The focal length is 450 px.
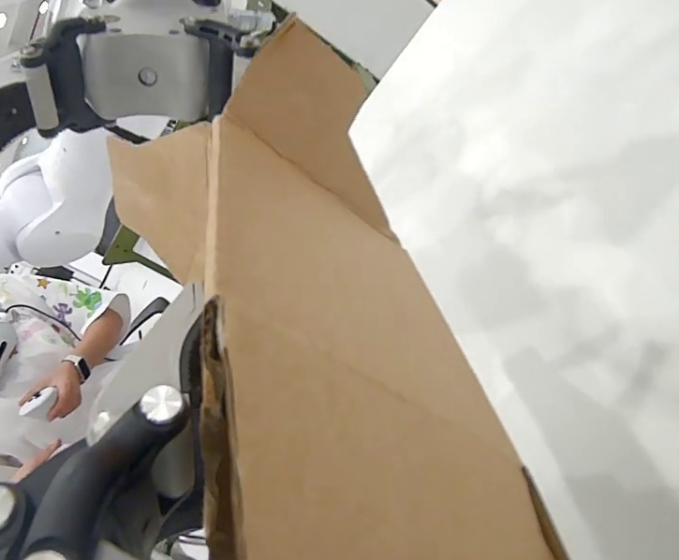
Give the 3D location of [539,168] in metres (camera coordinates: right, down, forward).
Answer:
(0.120, -0.070, 0.299)

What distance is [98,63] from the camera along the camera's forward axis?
17.2 cm

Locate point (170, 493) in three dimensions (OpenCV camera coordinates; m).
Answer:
(-0.029, 0.038, 0.076)

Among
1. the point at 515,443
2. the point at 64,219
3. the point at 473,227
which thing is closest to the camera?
the point at 515,443

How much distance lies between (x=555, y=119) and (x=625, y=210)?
8.8 centimetres

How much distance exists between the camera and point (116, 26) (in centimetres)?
17.4

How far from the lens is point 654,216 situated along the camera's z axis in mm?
232

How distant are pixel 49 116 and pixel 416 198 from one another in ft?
0.95

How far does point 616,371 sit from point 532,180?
0.430 feet

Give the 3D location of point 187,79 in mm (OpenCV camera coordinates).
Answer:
(-65, -90, 186)

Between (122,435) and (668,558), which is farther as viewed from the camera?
(668,558)

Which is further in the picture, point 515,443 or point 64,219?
point 64,219

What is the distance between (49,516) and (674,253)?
0.819ft

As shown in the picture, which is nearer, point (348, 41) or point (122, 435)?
point (122, 435)

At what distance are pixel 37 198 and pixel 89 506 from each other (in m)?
0.47

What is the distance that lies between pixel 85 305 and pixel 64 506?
0.92 meters

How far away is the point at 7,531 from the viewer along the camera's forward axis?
5.8 cm

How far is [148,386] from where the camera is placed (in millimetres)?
86

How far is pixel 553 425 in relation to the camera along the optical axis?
0.745 feet

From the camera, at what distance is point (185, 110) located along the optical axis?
0.20 m

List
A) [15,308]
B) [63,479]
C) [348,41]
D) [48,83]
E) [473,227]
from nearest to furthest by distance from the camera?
[63,479] → [48,83] → [473,227] → [15,308] → [348,41]

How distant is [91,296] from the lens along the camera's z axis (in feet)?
2.83

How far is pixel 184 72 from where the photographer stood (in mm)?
184
